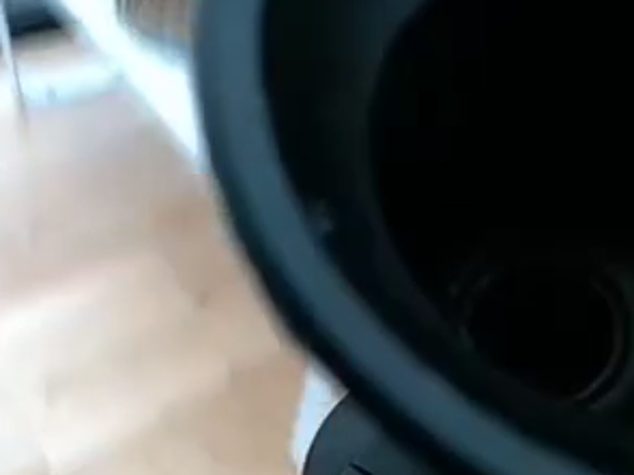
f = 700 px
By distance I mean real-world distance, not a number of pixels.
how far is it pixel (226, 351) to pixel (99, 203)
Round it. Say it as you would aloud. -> thirteen centimetres
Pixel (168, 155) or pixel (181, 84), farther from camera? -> pixel (168, 155)
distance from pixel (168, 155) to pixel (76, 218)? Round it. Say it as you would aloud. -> seven centimetres
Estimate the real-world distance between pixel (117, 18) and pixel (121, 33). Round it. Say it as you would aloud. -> one centimetre
